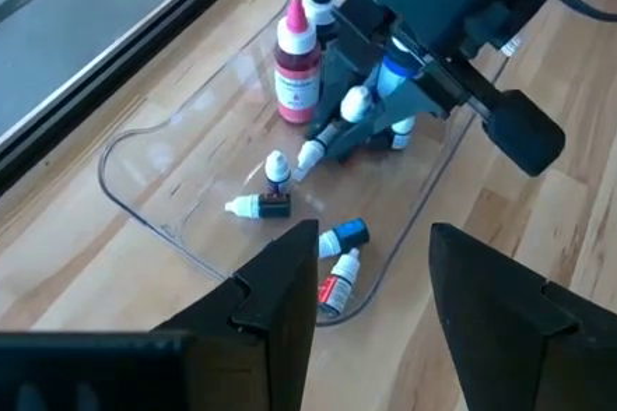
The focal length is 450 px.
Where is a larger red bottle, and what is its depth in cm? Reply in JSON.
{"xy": [297, 73], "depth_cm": 33.9}
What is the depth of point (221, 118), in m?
0.396
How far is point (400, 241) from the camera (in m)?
0.350
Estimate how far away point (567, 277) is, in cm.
34.3
